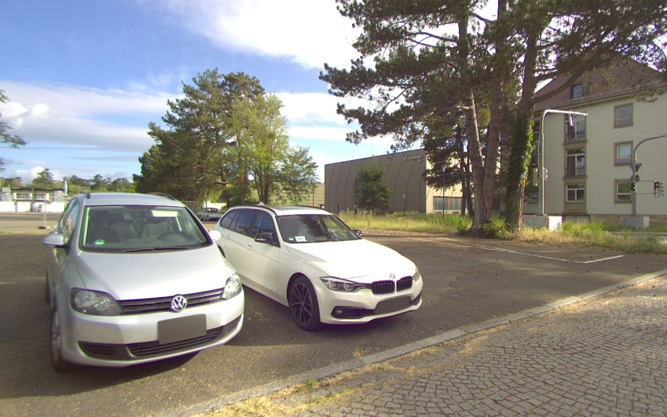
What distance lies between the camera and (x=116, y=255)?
143 inches

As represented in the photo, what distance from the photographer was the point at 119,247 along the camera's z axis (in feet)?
12.9

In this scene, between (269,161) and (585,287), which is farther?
(269,161)

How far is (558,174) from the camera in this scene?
41138 mm

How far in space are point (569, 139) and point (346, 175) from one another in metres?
39.4

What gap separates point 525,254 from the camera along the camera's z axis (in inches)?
436

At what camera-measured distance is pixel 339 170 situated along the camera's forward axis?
2886 inches

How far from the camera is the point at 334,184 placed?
75.5 m

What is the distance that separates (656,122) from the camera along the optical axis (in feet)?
112

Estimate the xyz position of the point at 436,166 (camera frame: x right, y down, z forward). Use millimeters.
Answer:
(12118, -4750, 44822)

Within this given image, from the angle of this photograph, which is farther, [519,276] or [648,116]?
[648,116]

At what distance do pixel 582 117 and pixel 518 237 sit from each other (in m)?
31.4

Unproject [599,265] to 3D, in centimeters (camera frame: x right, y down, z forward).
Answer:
(656, 136, 944)

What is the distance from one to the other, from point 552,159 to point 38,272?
45.8m

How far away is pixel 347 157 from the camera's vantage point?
72.0 metres

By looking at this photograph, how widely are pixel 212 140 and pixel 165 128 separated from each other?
226 inches

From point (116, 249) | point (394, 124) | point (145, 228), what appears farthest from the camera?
point (394, 124)

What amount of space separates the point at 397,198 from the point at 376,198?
1359 centimetres

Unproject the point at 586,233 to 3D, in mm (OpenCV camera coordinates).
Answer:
(10829, 1011, 16352)

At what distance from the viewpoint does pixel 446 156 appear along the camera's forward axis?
137 ft

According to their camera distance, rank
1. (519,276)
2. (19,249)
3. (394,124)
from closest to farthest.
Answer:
(519,276) → (19,249) → (394,124)

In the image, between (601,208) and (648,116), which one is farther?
(601,208)

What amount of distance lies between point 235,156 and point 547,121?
37.7 meters
